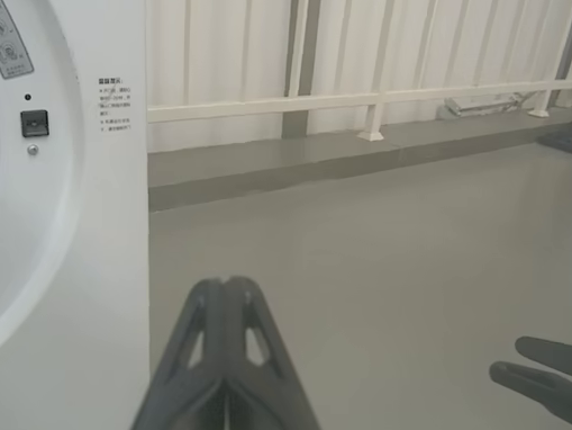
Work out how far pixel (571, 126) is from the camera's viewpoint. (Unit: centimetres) 214.2 centimetres.
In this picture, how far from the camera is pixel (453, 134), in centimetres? 187.6 centimetres from the camera.
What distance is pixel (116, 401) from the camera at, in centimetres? It's roughly 58.4 centimetres from the lens.
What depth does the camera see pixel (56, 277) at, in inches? I'd say 19.1 inches.
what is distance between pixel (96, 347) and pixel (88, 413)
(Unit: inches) 3.2 inches
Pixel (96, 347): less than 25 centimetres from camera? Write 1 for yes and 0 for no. 0
